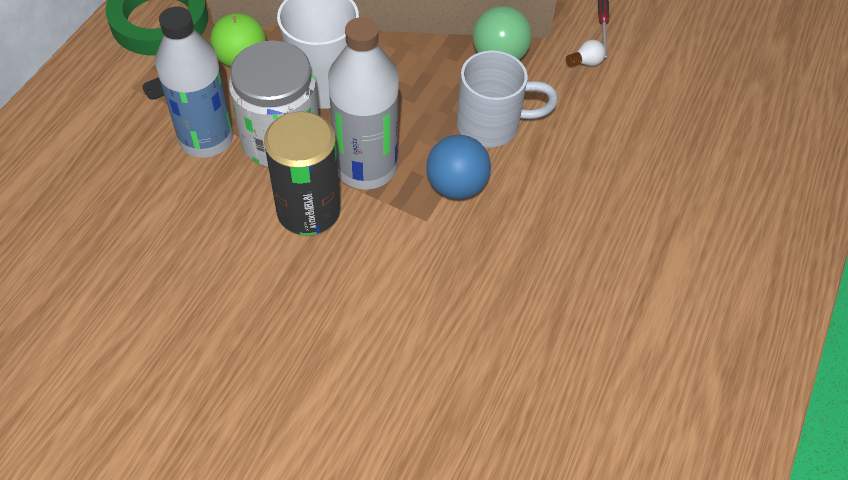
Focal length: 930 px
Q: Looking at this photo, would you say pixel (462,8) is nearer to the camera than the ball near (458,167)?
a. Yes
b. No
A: b. No
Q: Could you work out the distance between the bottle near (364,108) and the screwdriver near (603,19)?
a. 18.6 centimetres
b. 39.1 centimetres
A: b. 39.1 centimetres
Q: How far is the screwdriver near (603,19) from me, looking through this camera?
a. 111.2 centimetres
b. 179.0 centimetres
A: a. 111.2 centimetres
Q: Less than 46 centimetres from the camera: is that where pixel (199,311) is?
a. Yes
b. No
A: b. No
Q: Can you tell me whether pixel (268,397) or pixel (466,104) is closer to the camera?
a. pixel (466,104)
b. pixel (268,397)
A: b. pixel (268,397)
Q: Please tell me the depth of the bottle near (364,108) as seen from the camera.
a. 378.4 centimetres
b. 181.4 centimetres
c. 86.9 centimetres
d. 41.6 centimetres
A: c. 86.9 centimetres
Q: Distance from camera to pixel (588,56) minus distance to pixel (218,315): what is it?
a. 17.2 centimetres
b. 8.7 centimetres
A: a. 17.2 centimetres
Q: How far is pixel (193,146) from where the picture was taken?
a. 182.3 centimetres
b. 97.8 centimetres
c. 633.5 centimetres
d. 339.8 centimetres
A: b. 97.8 centimetres
